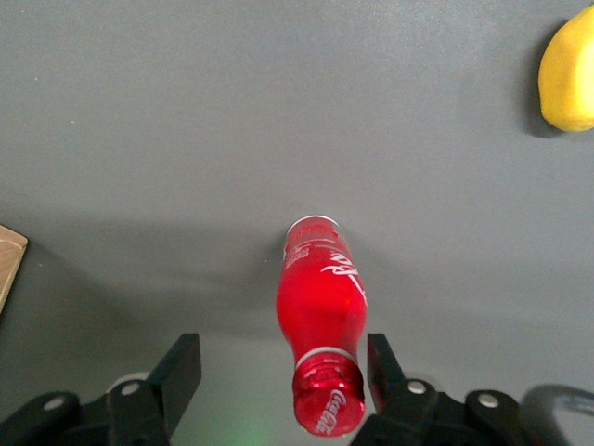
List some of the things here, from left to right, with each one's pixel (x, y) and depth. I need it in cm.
- red Coca-Cola bottle: [321, 302]; 18.4 cm
- yellow lemon: [566, 71]; 24.7 cm

